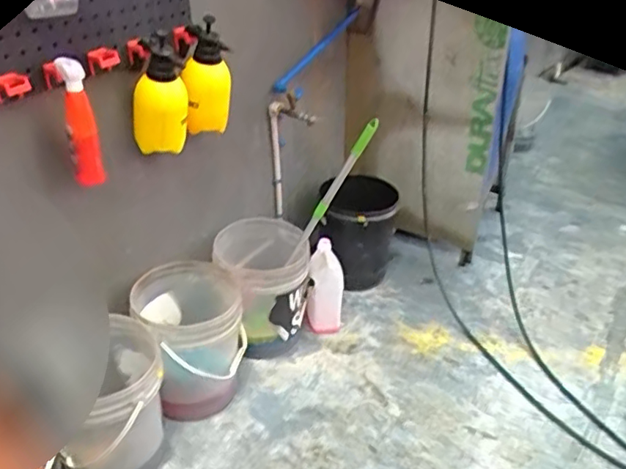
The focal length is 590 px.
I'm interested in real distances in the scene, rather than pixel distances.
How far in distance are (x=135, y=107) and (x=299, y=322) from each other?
91.4cm

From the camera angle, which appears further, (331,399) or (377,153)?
(377,153)

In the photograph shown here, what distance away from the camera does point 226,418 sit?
1.80m

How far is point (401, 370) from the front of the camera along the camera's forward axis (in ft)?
6.63

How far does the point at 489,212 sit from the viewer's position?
8.587 feet

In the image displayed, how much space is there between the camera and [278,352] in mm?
2062

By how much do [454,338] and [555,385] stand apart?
35.5cm

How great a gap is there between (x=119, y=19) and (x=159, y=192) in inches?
20.32

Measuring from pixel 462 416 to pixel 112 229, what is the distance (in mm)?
1211

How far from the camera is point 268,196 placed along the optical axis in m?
2.19

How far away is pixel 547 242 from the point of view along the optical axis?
2.44m

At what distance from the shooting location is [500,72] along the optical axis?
5.770 feet

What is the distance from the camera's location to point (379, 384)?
6.338 ft

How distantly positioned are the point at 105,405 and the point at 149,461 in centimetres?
29.2

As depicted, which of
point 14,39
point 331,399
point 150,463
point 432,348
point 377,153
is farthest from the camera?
point 377,153

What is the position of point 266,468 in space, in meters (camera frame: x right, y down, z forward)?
(-0.133, 0.671, 1.682)

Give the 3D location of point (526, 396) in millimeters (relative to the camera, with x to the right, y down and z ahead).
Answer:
(701, 530, 1925)

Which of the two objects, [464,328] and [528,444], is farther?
[464,328]

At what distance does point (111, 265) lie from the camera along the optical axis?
163.0cm

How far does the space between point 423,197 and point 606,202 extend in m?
0.87

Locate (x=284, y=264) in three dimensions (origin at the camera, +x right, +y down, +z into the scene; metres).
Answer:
(-0.094, 0.101, 1.956)

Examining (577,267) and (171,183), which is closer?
(171,183)

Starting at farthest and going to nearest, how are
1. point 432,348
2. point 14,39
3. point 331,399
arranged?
point 432,348, point 331,399, point 14,39
